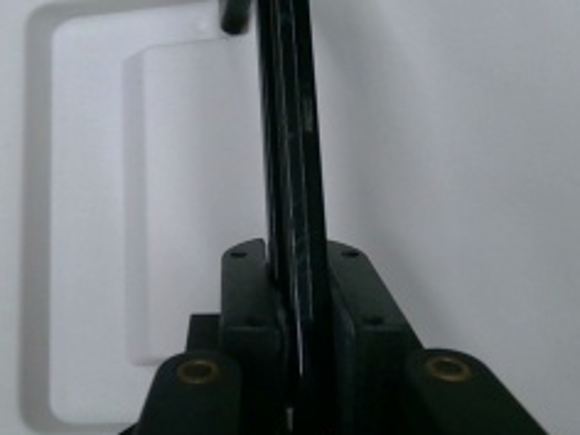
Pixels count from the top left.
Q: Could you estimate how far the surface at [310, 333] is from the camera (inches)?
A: 3.2 inches.
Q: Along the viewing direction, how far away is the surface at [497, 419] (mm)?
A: 61 millimeters.
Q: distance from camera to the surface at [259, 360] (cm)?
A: 7.3 centimeters.
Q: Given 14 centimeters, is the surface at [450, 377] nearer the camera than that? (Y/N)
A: Y.
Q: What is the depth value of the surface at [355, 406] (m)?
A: 0.073 meters.
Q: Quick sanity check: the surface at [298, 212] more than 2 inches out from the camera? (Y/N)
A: Y.
